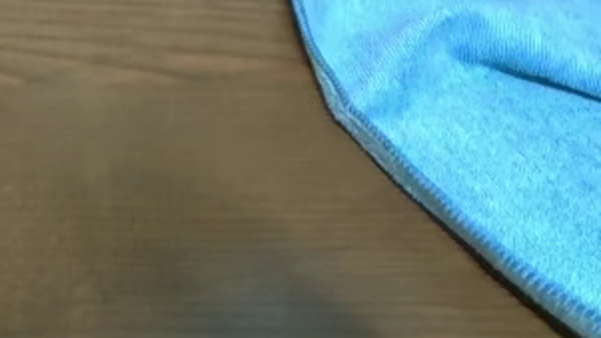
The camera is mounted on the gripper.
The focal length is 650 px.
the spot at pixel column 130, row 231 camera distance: 250 millimetres
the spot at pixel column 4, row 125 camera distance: 272 millimetres
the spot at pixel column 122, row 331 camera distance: 223 millimetres
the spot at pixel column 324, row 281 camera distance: 252 millimetres
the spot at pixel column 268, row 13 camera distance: 353 millimetres
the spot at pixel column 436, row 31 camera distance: 313 millimetres
